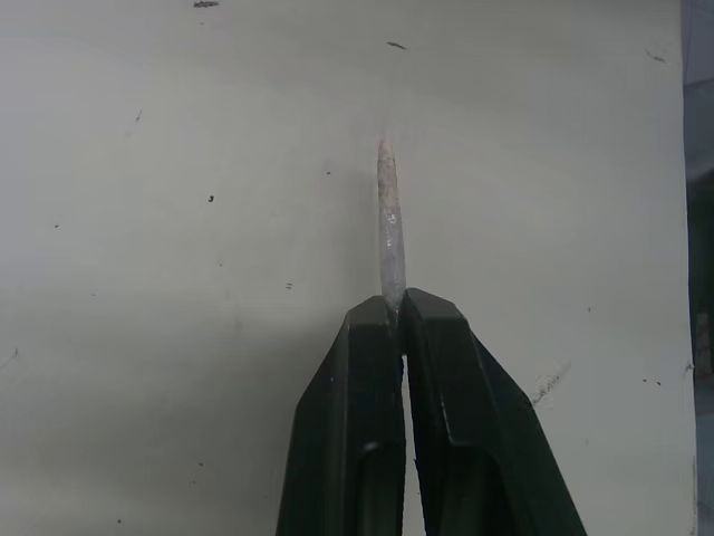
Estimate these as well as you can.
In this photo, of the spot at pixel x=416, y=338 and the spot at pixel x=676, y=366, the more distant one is the spot at pixel x=676, y=366.
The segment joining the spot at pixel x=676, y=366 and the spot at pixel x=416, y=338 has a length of 8.7 cm.
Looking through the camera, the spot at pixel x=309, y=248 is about 11.2 cm away.
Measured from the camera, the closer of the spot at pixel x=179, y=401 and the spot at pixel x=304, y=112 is the spot at pixel x=179, y=401.
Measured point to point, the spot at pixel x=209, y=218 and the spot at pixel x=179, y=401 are 4.5 cm apart.
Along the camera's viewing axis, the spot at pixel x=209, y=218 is 11.3 cm out.
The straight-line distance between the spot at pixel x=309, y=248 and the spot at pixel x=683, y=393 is 10.4 cm.
